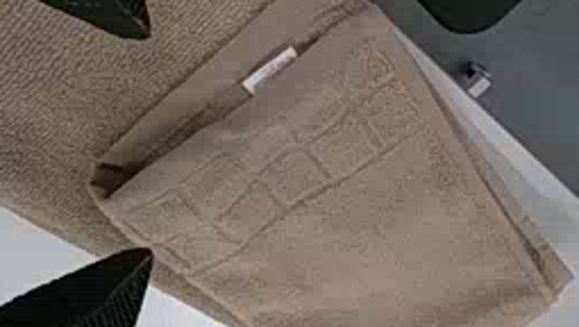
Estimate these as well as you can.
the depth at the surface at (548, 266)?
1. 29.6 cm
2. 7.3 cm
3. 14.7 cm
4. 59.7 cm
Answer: 1. 29.6 cm
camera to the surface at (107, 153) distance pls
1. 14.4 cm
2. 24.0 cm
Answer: 2. 24.0 cm
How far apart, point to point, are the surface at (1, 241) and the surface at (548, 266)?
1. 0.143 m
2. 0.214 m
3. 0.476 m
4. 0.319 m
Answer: 4. 0.319 m
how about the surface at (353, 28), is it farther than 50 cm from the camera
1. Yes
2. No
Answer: 2. No
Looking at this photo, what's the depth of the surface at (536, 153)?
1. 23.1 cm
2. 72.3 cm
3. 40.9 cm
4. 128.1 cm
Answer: 4. 128.1 cm
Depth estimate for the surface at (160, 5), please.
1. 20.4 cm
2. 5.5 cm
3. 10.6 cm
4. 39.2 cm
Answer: 1. 20.4 cm
